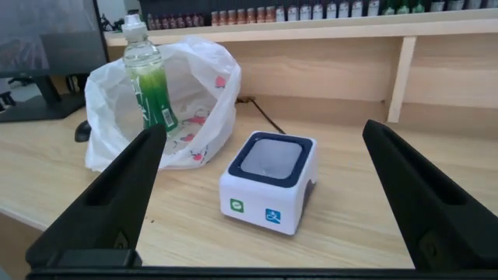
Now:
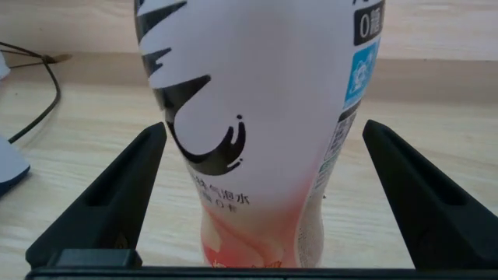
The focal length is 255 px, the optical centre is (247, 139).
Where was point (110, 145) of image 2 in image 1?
[353, 165]
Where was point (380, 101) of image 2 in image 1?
out of view
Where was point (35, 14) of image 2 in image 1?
hidden
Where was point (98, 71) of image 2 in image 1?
[290, 110]
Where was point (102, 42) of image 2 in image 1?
[280, 88]
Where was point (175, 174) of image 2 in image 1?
hidden
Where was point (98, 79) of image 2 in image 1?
[296, 117]
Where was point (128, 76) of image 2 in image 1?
[320, 115]
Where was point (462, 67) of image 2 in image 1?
out of view
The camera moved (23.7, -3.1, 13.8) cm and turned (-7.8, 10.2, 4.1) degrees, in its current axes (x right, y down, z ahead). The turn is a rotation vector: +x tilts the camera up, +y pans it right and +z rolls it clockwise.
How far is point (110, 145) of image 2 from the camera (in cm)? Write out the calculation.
Match in image 1: (353, 165)
Lens distortion: small
Corrected for the turn = (353, 165) rotated by (7.8, -10.2, -4.1) degrees = (303, 124)
Parallax in x = 303 − 110 = 193 px
Pixels from centre = 303 − 247 = 56 px
Depth = (focal length × move right − pixels from centre × move ahead) ÷ parallax = (255 × 23.7 − 56 × 13.8) ÷ 193 = (6043.5 − 772.8) ÷ 193 = 5270.7 ÷ 193 = 27.3 cm
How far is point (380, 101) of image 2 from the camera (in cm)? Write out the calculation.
Match in image 1: out of view, so can't triangulate
Depth by eye ≈ 30.2 cm
